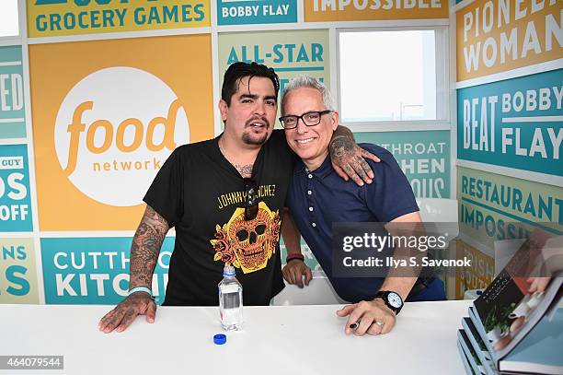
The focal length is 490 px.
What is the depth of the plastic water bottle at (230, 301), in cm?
144.6
